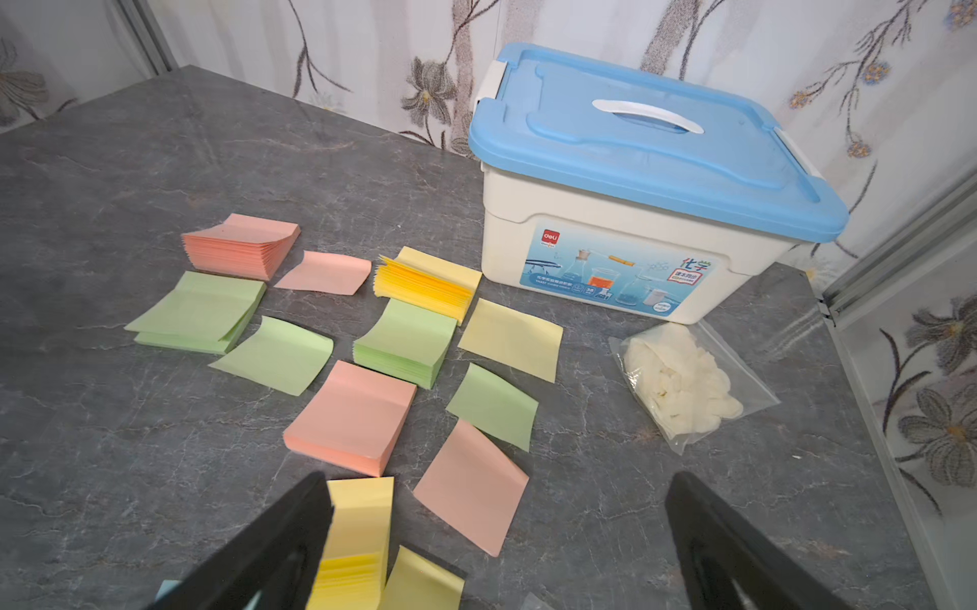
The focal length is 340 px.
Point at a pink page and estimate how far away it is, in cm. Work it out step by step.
Location: (469, 488)
Edges: (435, 456), (514, 514)
Size in the image = √((514 - 435)² + (514 - 456)²) = 98 px
True size ≈ 7.8 cm
Distance = focal length · true size / size in the image = 340 · 7.8 / 98 = 27.1 cm
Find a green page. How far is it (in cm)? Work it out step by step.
Location: (486, 403)
Edges: (459, 387), (531, 425)
Size in the image = √((531 - 459)² + (425 - 387)²) = 81 px
True size ≈ 7.8 cm
Distance = focal length · true size / size in the image = 340 · 7.8 / 81 = 32.7 cm
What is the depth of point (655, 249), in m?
0.34
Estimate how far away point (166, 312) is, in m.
0.34
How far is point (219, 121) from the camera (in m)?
0.56
